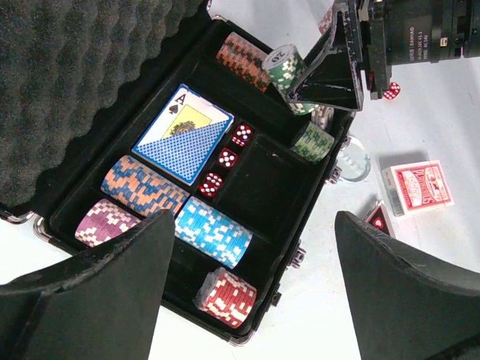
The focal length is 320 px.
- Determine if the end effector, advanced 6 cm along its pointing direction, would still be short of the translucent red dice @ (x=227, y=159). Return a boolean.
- True
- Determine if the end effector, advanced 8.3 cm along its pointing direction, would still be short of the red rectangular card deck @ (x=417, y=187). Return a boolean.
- True
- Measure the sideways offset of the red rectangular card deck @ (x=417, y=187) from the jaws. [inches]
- Right by 8 in.
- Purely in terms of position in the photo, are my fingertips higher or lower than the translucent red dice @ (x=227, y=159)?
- Lower.
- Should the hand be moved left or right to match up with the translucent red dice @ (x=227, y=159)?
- Left.
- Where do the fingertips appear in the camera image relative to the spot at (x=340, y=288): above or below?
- Above.
